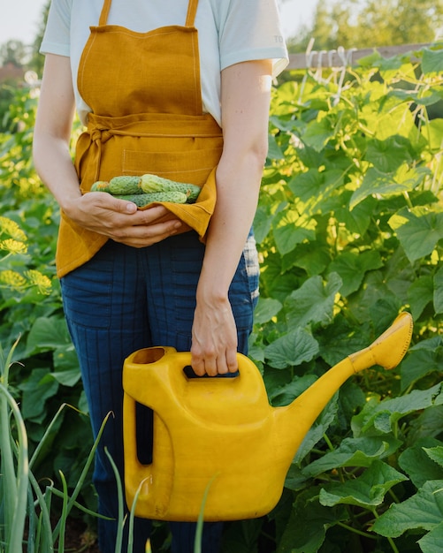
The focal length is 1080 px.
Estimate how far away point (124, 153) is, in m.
1.88
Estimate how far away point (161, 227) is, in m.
1.78
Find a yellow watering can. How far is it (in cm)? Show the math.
Location: (224, 432)
Edge pixels: (126, 474), (409, 342)
Size in pixels = √((409 − 126)² + (474 − 342)²) = 312 px
Physical size ≈ 52.2 cm
Distance from the camera = focal length × physical size ÷ size in pixels = 1080 × 52.2 ÷ 312 = 180.7 cm
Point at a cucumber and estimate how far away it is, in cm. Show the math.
Location: (153, 198)
Edge pixels: (114, 197), (187, 197)
Size in pixels = 187 − 114 = 73 px
Physical size ≈ 12.0 cm
Distance from the camera = focal length × physical size ÷ size in pixels = 1080 × 12.0 ÷ 73 = 177.5 cm
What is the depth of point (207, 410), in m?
1.78
